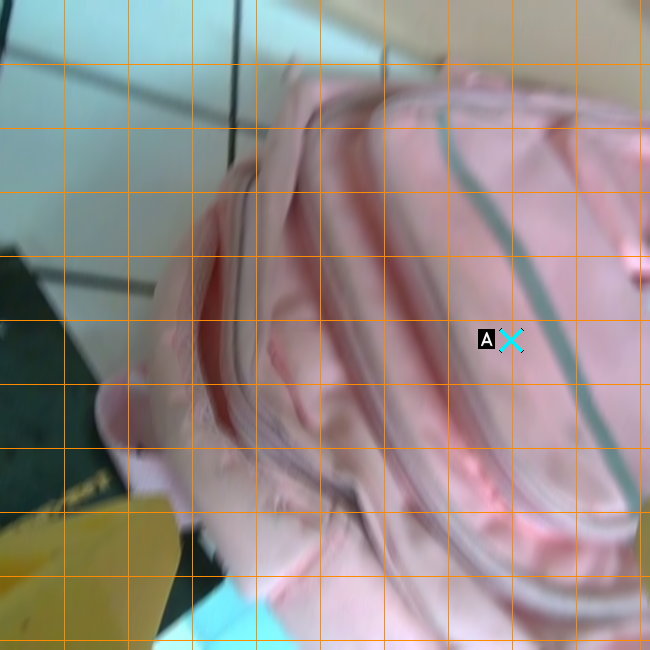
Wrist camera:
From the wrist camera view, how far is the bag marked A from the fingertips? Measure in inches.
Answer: approx. 5.2 in
